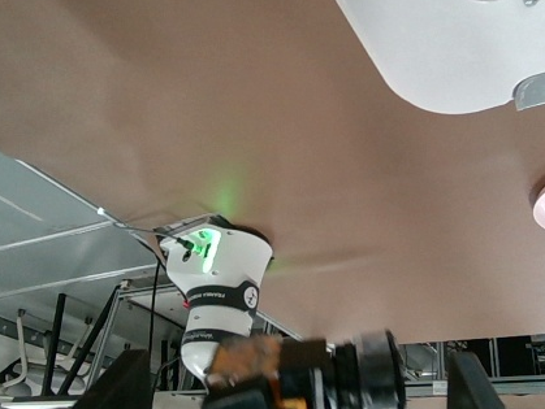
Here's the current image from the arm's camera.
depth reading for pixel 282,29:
529 mm
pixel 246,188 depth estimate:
807 mm
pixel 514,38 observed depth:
321 mm
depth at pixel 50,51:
613 mm
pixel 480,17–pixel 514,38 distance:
30 mm
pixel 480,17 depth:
313 mm
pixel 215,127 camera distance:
686 mm
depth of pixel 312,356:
350 mm
